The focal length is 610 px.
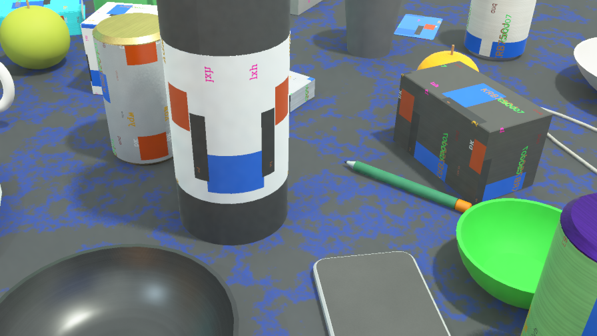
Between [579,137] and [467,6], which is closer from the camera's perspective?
[579,137]

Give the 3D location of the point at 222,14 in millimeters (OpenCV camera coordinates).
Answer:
(-45, -92, 367)

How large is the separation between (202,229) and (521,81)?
1.458 ft

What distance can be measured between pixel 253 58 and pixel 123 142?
0.667ft

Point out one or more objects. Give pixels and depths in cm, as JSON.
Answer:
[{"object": "can", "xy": [134, 87], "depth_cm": 50.8}, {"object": "pen", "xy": [410, 186], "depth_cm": 52.5}, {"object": "box", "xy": [470, 130], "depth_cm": 49.5}, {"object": "card", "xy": [418, 27], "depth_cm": 85.5}]

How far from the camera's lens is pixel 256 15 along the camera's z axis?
374 mm

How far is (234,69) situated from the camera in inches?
15.25

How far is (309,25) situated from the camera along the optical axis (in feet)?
2.81

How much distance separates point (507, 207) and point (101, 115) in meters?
0.41

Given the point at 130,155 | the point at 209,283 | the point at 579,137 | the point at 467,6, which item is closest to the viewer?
the point at 209,283

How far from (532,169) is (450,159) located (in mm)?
71

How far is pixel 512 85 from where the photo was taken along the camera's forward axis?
0.71 meters

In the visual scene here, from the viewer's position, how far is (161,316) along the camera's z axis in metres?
0.40

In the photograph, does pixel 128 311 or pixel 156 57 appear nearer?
pixel 128 311

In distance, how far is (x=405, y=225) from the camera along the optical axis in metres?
0.49

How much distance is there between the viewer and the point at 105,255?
1.334 ft

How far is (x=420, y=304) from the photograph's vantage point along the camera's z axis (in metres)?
0.41

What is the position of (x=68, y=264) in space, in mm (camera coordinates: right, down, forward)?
(-149, 62, 398)
